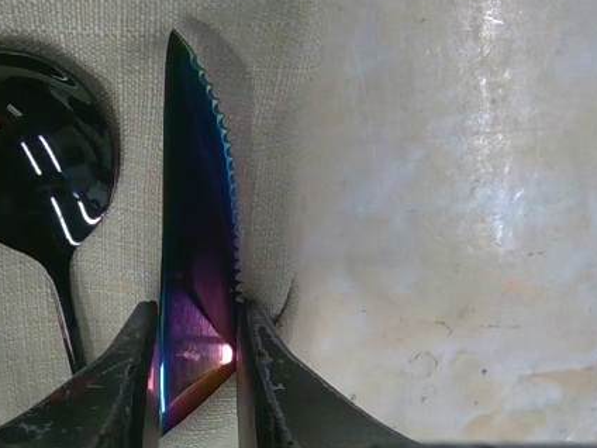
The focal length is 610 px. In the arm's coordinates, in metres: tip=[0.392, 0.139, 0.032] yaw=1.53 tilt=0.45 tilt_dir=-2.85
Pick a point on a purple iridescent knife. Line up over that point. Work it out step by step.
Purple iridescent knife: at (200, 247)
Where the gripper would land: (203, 313)
Offset right in the image ≈ 0.000 m
Offset up in the image ≈ 0.020 m
Image right, in the arm's axes = (cos(yaw), sin(yaw)) = (cos(1.53), sin(1.53)) = (0.041, 0.999)
Image up, in the arm's axes = (-sin(yaw), cos(yaw)) = (-0.999, 0.041)
Move = offset right × image right + offset up × image up = 0.000 × (0.041, 0.999) + 0.020 × (-0.999, 0.041) = (-0.020, 0.001) m
New position = tip + move = (0.392, 0.139) + (-0.020, 0.001) = (0.372, 0.140) m
Length of the move = √((-0.020)² + 0.001²) = 0.02002 m
Lined up already (within 0.02 m)? 0.02002 ≥ 0.02, so no
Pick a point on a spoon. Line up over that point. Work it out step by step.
Spoon: at (14, 133)
Where the gripper would land: (203, 313)
Offset right in the image ≈ -0.040 m
Offset up in the image ≈ 0.045 m
Image right, in the arm's axes = (cos(yaw), sin(yaw)) = (cos(1.53), sin(1.53)) = (0.041, 0.999)
Image up, in the arm's axes = (-sin(yaw), cos(yaw)) = (-0.999, 0.041)
Move = offset right × image right + offset up × image up = -0.040 × (0.041, 0.999) + 0.045 × (-0.999, 0.041) = (-0.047, -0.038) m
New position = tip + move = (0.392, 0.139) + (-0.047, -0.038) = (0.345, 0.101) m
Length of the move = √((-0.047)² + (-0.038)²) = 0.060 m
Lined up already (within 0.02 m)? 0.060 ≥ 0.02, so no
